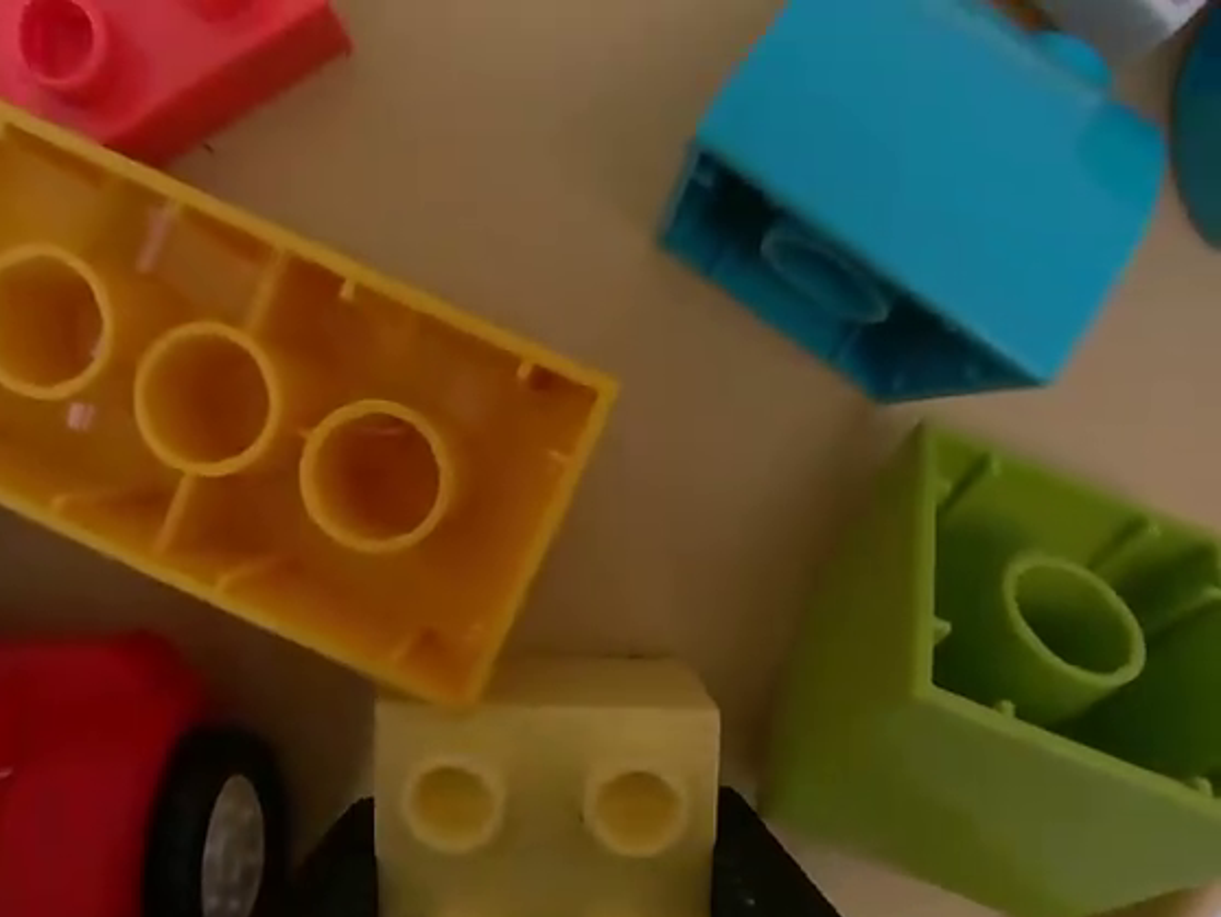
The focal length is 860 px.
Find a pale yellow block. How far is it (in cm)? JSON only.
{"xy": [548, 876], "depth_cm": 7.8}
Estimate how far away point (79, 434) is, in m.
0.080
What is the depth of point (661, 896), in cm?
7.8
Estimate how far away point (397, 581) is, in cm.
8.0
